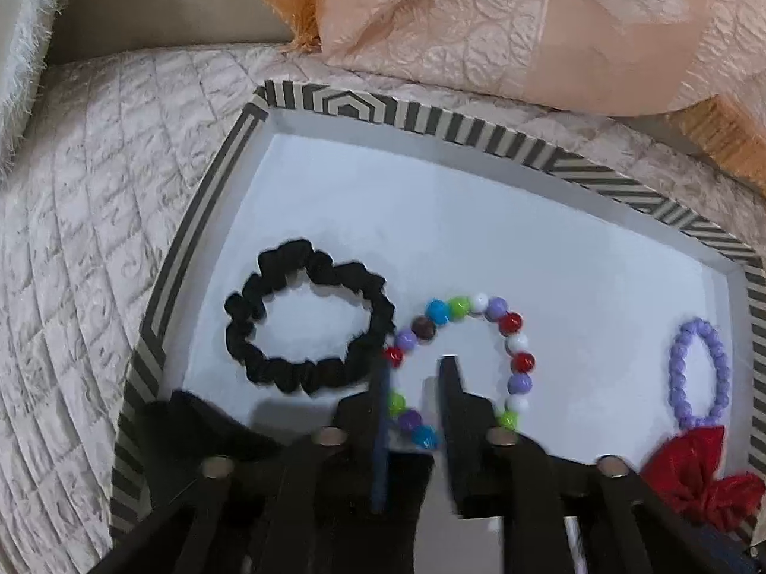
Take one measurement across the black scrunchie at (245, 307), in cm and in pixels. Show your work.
True size: about 5.5 cm
Edges: (269, 384), (340, 264)
Size in pixels = sqrt((340 - 269)^2 + (384 - 264)^2) = 139 px
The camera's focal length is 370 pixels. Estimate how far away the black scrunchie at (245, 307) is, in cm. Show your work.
Distance from the camera = focal length * true size / size in pixels = 370 * 5.5 / 139 = 14.6 cm
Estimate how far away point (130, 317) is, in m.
0.141
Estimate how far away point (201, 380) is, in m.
0.134
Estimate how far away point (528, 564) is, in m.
0.044
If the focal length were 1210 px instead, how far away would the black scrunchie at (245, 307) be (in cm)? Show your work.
Distance from the camera = focal length * true size / size in pixels = 1210 * 5.5 / 139 = 47.9 cm
